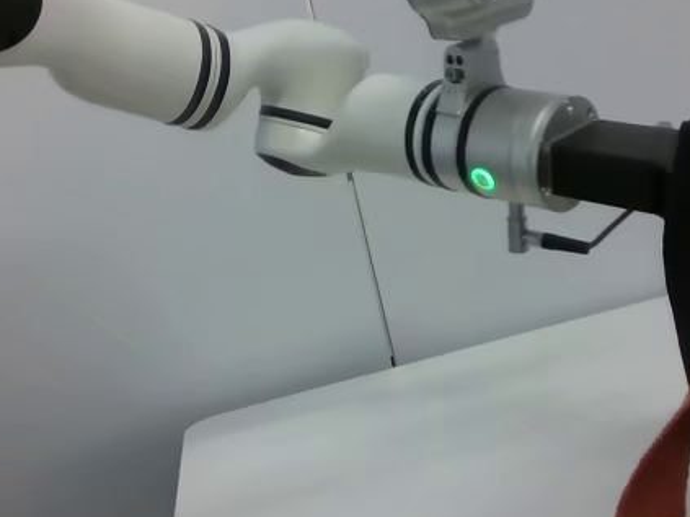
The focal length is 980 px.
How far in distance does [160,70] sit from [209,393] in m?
0.409

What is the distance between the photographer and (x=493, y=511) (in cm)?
55.0

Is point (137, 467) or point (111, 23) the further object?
point (137, 467)

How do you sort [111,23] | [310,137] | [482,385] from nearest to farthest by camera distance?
1. [111,23]
2. [310,137]
3. [482,385]

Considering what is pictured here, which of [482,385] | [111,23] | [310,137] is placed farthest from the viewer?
[482,385]

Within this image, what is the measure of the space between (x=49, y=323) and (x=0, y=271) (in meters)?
0.058

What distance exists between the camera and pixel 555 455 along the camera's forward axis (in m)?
0.603

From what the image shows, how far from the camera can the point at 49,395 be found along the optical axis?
2.783ft

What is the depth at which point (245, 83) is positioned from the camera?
1.831 ft

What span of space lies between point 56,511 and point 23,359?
0.444 feet

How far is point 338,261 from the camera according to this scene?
2.856ft

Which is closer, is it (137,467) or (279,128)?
(279,128)

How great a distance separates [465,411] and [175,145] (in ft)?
1.091

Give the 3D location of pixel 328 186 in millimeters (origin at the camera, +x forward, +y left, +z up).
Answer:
(863, 14, 63)

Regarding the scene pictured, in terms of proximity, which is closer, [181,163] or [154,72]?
[154,72]

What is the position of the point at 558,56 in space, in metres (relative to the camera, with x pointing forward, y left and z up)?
(0.874, -0.190, 0.180)

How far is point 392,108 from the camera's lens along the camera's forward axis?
1.765 ft

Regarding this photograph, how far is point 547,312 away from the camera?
902mm

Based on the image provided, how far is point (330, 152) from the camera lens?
57.1 centimetres

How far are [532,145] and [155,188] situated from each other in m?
0.442

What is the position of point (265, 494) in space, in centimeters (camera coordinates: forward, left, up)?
(64.8, 5.2, -15.4)

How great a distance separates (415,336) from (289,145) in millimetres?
350

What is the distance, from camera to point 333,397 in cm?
82.8
